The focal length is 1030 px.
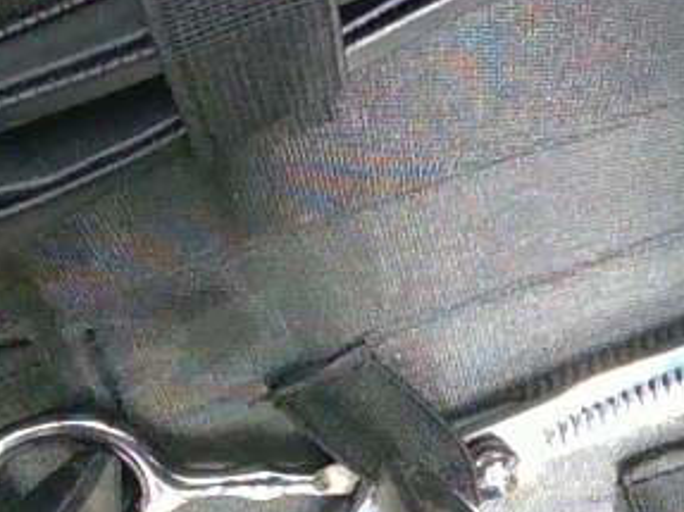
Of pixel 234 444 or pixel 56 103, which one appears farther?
pixel 234 444

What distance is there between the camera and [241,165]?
128mm

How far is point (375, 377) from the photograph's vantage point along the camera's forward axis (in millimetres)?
148

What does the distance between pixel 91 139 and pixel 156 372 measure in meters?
0.036

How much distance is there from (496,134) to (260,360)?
4.4 centimetres

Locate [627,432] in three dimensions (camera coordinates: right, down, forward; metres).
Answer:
(0.045, 0.028, 0.164)

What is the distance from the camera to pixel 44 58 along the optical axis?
11.3 centimetres

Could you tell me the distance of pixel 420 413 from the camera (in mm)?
152

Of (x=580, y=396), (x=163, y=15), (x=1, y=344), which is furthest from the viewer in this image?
(x=580, y=396)

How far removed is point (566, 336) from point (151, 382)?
61mm

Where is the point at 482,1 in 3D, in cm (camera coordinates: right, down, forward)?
(1.6, -2.9, 12.3)

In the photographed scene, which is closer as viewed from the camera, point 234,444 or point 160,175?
point 160,175

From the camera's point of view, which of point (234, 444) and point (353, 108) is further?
point (234, 444)

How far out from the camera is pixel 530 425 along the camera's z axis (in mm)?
157

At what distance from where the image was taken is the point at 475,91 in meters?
0.130

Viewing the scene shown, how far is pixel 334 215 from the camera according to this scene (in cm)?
13.4

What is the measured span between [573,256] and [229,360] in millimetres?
50

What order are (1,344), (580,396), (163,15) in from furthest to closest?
(580,396) → (1,344) → (163,15)

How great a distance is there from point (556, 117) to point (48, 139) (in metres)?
0.064

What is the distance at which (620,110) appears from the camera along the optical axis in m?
0.138

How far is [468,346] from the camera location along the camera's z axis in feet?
0.493

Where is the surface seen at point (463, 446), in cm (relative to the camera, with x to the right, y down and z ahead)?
(1.8, 2.9, 15.4)
